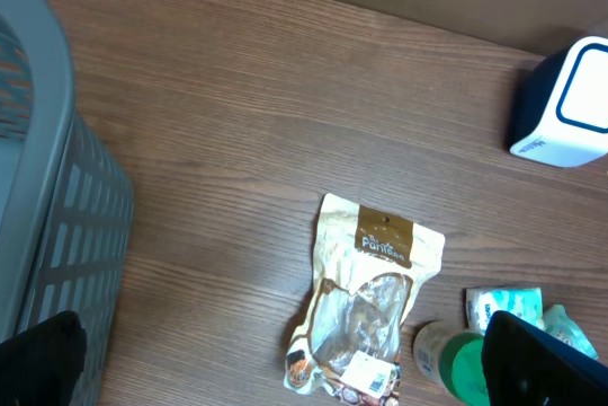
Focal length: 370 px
**Question:** If a level laser beam moves downward across the image from its top, which of the green packet at (486,299) or the printed barcode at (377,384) does it cross first?
**Answer:** The green packet.

**Question:** To keep the printed barcode from colliding with the green packet at (486,299), which sideways direction in the image should it not be moved, left or right?
**Answer:** Right.

**Question:** If y grows downward from the top of the photo, does the printed barcode have a bigger y than the green packet at (486,299)?
**Answer:** Yes.

**Question:** To drop the grey slatted basket at (19,192) out of the shot soonest, which way should the camera pan, right or left?
**Answer:** Right.

**Question:** To guide a person at the camera from the green packet at (486,299) to the printed barcode, do I say go left or right?
**Answer:** Left.

